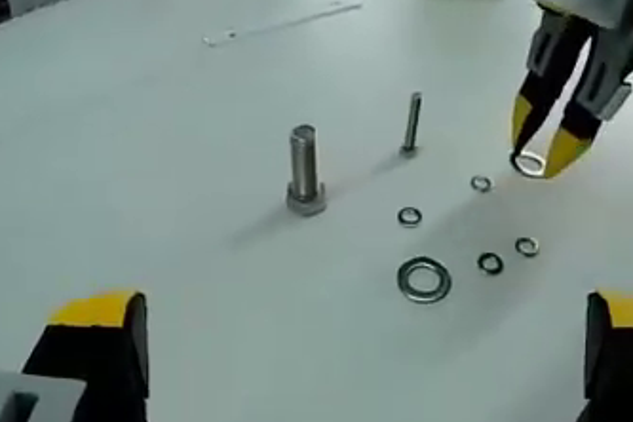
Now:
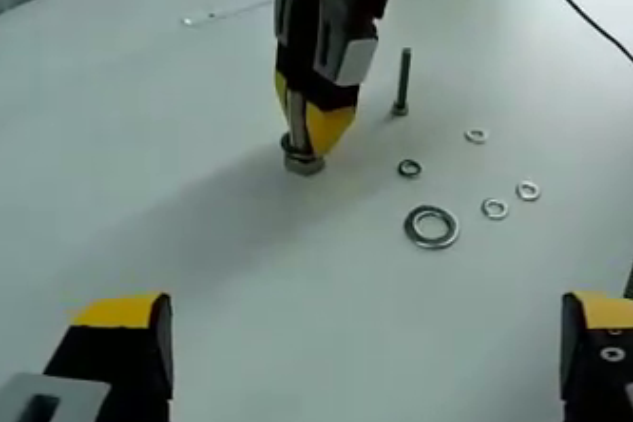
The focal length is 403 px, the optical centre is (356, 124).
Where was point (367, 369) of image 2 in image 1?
[343, 414]
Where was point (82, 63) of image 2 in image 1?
[102, 76]
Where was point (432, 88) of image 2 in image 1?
[443, 130]
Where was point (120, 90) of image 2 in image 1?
[136, 109]
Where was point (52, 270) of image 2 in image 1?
[57, 287]
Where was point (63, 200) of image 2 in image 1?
[73, 218]
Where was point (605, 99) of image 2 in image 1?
[619, 148]
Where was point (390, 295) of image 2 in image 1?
[374, 345]
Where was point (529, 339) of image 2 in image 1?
[504, 399]
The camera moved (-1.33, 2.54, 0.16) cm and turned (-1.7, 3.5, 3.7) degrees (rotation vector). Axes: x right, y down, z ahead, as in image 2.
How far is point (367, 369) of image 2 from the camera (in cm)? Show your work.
In image 1: (343, 414)
Lens distortion: too large to triangulate
Estimated depth ≈ 17.4 cm
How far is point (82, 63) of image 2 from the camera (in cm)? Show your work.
In image 1: (102, 76)
Lens distortion: too large to triangulate
Estimated depth ≈ 43.4 cm
